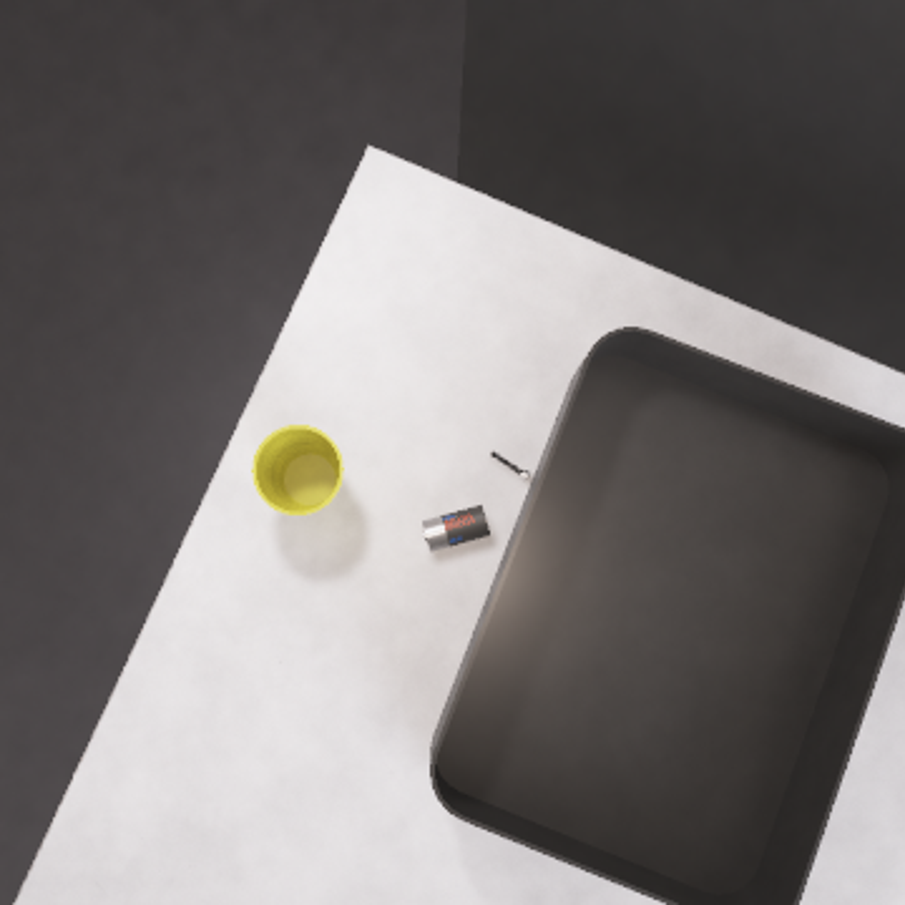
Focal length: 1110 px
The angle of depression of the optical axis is 83°.
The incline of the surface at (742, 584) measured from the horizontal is 0°.
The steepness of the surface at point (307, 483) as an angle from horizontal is 0°.
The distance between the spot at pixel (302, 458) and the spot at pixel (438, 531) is 128 millimeters.
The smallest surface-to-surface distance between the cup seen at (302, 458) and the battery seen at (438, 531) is 71 millimeters.
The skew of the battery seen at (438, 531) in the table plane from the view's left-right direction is 16°.
